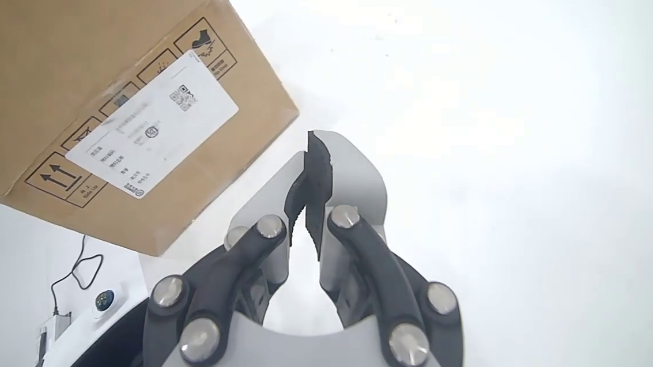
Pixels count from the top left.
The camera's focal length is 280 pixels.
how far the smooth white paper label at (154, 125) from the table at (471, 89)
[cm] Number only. 30.1
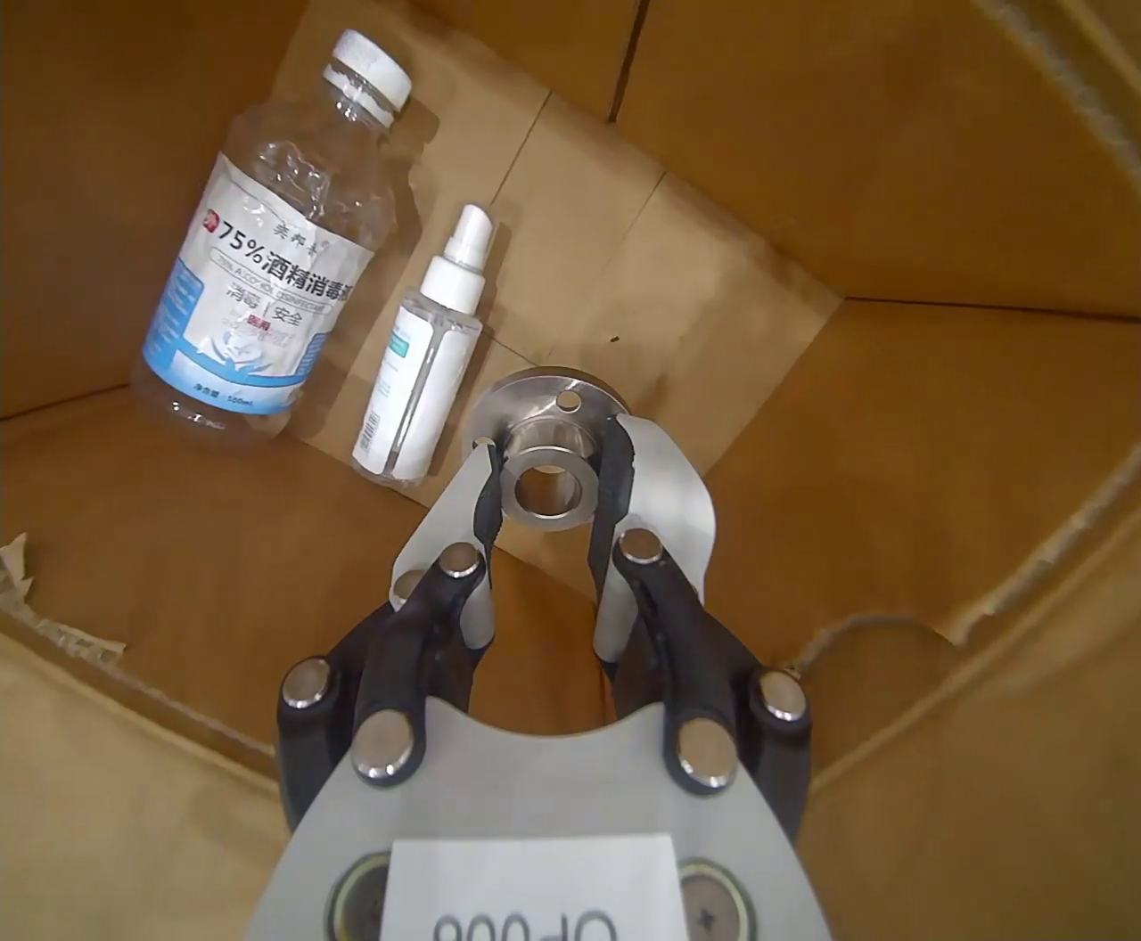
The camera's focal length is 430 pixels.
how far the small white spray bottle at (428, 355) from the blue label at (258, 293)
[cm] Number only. 6.8
